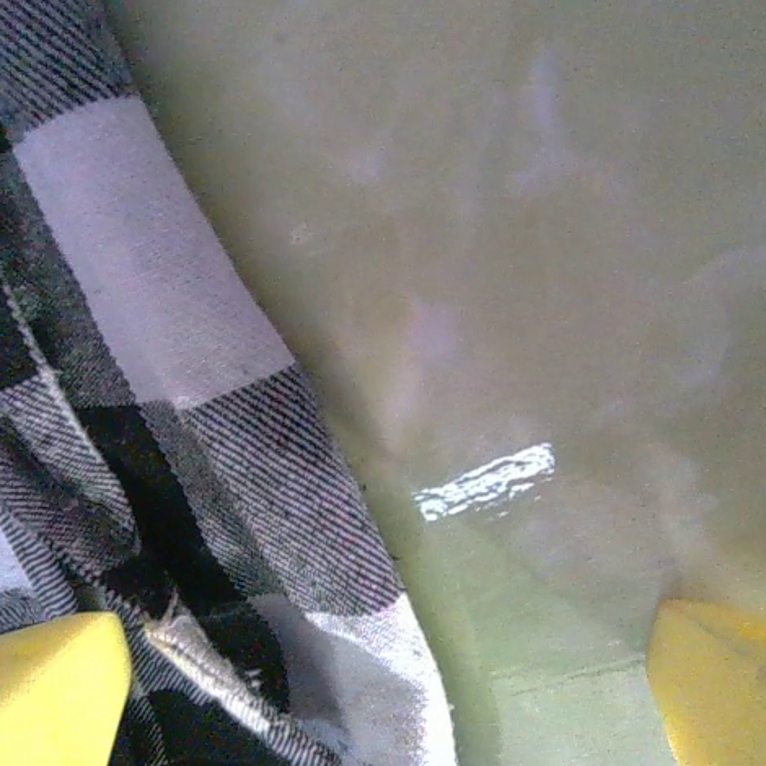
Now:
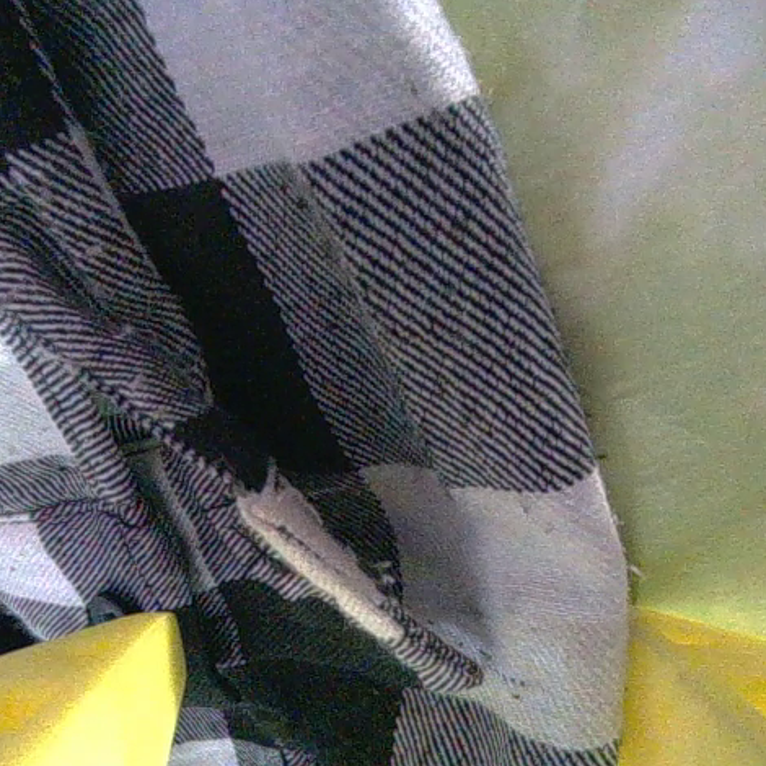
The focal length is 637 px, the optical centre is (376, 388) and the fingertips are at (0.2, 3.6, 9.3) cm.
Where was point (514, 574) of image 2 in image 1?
[354, 677]
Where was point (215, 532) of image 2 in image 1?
[140, 650]
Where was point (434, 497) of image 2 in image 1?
[294, 620]
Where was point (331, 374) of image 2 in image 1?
[216, 531]
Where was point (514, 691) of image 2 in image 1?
out of view
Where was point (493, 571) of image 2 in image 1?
[339, 674]
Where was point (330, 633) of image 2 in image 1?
[229, 733]
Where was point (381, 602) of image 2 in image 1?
[250, 701]
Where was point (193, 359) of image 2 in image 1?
[124, 518]
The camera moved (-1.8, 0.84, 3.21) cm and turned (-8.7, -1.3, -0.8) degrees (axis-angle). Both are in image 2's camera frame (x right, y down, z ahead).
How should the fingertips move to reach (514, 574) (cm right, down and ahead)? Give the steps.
In image 1: (354, 677)
Lens distortion: small
Without the rotation = (354, 677) rotated by (8.7, 1.3, 0.8) degrees = (366, 567)
Parallax in x = 366 - 514 = -148 px
Pixels from centre = 366 - 376 = -10 px
Depth = (focal length * move right - pixels from centre * move ahead) / parallax = (637 * (-1.8) - (-10) * 3.21) / (-148) = (-1146.6 - (-32.1)) / (-148) = -1114.5 / (-148) = 7.5 cm
Right of the camera = (x - centre x) * depth / focal length = (514 - 376) * 7.5 / 637 = 1.6 cm
Down from the camera = (y - centre y) * depth / focal length = (574 - 388) * 7.5 / 637 = 2.2 cm
From the fingertips = (right, down, depth) - fingertips = (1.6, 2.2, 7.5) - (0.2, 3.6, 9.3) = (1.4, -1.4, -1.8) cm
Would closing now pinch that exact spot? no
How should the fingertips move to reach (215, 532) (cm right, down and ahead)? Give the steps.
In image 1: (140, 650)
Lens distortion: small
Without the rotation = (140, 650) rotated by (8.7, 1.3, 0.8) degrees = (164, 538)
Parallax in x = 164 - 215 = -51 px
Pixels from centre = 164 - 376 = -212 px
Depth = (focal length * move right - pixels from centre * move ahead) / parallax = (637 * (-1.8) - (-212) * 3.21) / (-51) = (-1146.6 - (-680.52)) / (-51) = -466.08 / (-51) = 9.1 cm
Right of the camera = (x - centre x) * depth / focal length = (215 - 376) * 9.1 / 637 = -2.3 cm
Down from the camera = (y - centre y) * depth / focal length = (532 - 388) * 9.1 / 637 = 2.1 cm
From the fingertips = (right, down, depth) - fingertips = (-2.3, 2.1, 9.1) - (0.2, 3.6, 9.3) = (-2.5, -1.5, -0.2) cm
Would closing now pinch that exact spot? maybe
